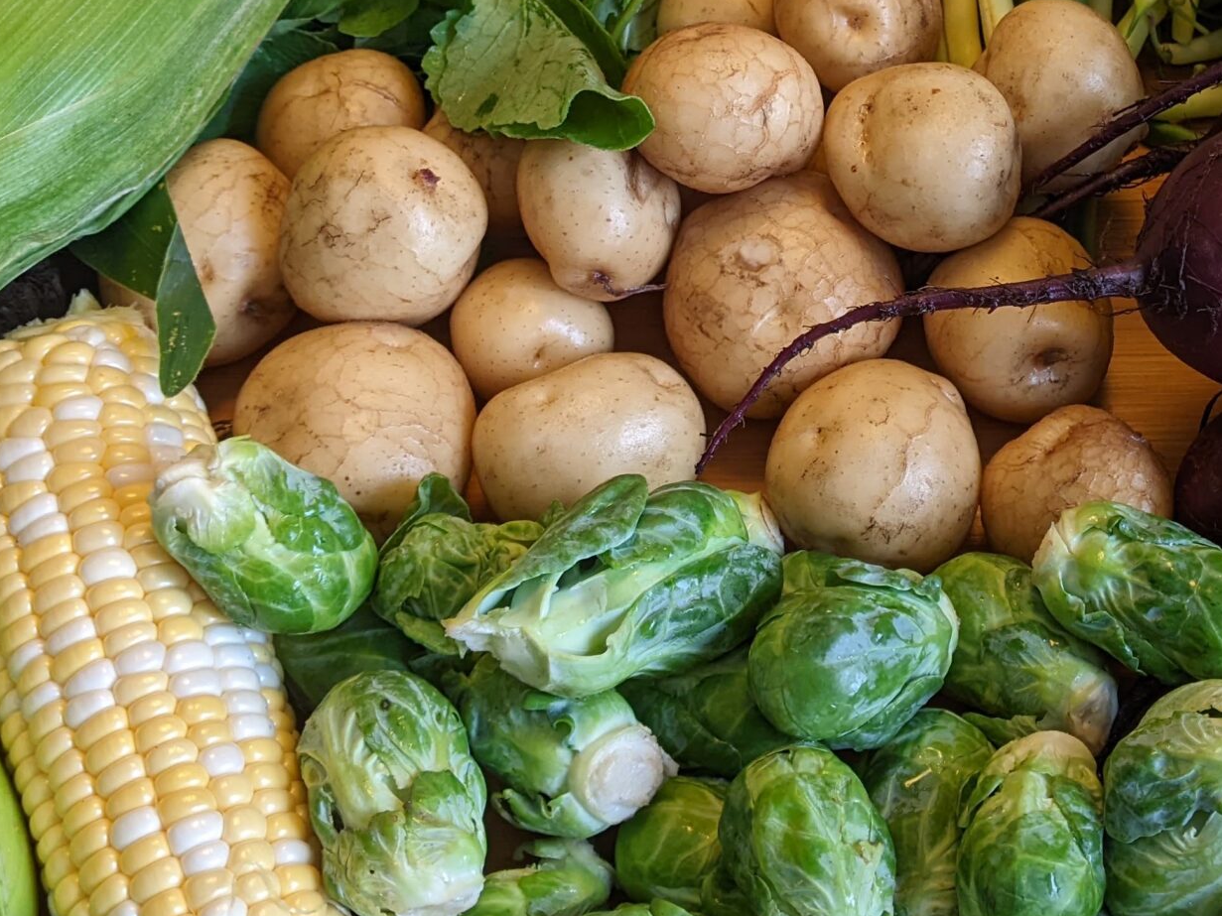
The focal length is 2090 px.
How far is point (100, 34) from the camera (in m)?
0.40
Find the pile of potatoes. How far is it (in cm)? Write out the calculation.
Location: (697, 231)
Edge pixels: (202, 277), (1078, 247)
Size in the image = √((1078 − 202)² + (277 − 247)²) = 877 px
True size ≈ 17.6 cm
Depth = focal length × true size ÷ size in the image = 2090 × 17.6 ÷ 877 = 41.9 cm
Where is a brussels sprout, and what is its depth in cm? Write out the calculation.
Location: (628, 588)
Edge pixels: (463, 643), (778, 534)
Size in the image = √((778 − 463)² + (643 − 534)²) = 333 px
True size ≈ 5.6 cm
Depth = focal length × true size ÷ size in the image = 2090 × 5.6 ÷ 333 = 35.1 cm
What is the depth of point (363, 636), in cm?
37.3
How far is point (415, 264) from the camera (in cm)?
41.3
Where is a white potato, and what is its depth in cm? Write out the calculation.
Location: (773, 288)
Edge pixels: (676, 356), (862, 229)
Size in the image = √((862 − 676)² + (356 − 229)²) = 225 px
True size ≈ 4.5 cm
Depth = focal length × true size ÷ size in the image = 2090 × 4.5 ÷ 225 = 41.8 cm
